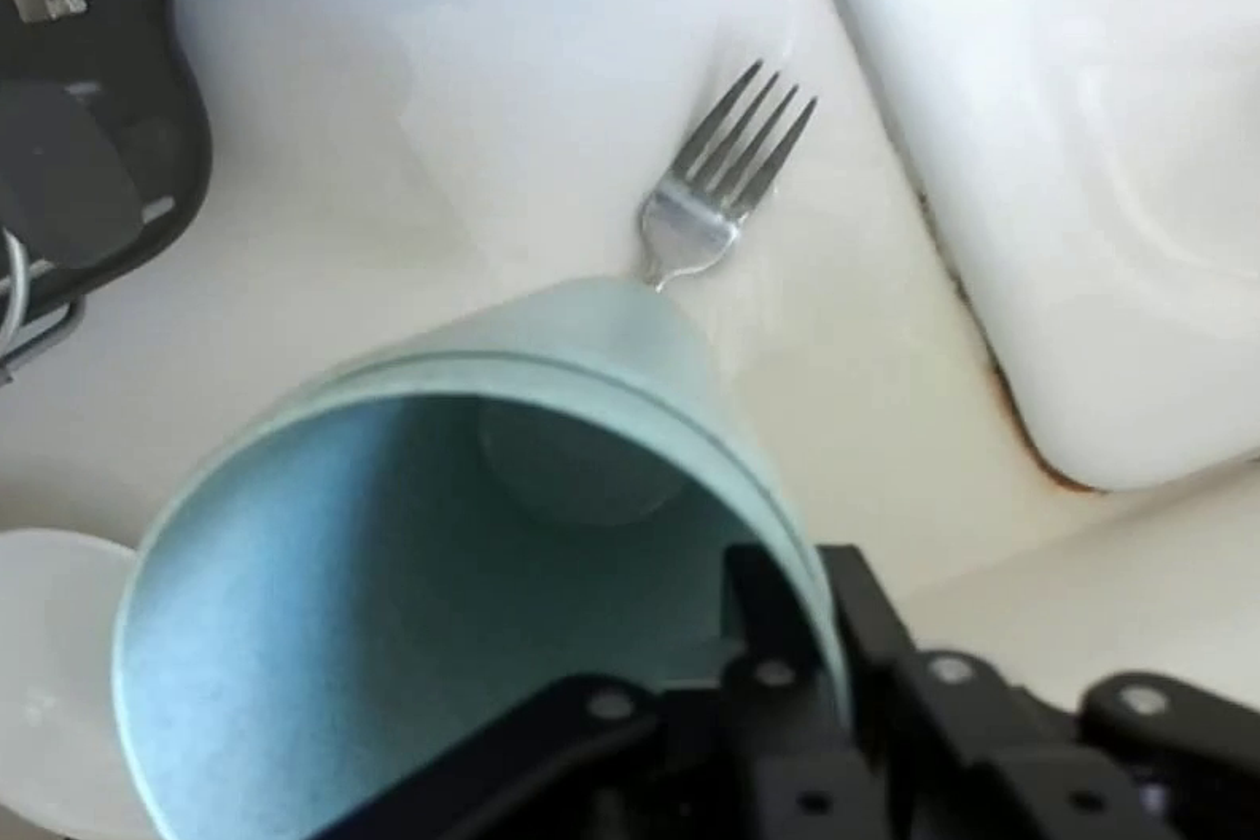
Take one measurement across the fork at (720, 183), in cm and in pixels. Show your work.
True span ≈ 2.7 cm
Endpoints: (678, 154), (754, 206)
Apparent span = √((754 − 678)² + (206 − 154)²) = 92 px
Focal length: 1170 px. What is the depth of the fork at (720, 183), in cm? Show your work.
Distance from the camera = focal length × true span / apparent span = 1170 × 2.7 / 92 = 34.3 cm
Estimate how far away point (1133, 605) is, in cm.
34.3
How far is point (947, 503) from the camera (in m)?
0.379
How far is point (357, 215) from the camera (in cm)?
35.7
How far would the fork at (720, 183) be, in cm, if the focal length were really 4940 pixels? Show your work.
Distance from the camera = focal length × true span / apparent span = 4940 × 2.7 / 92 = 145.0 cm
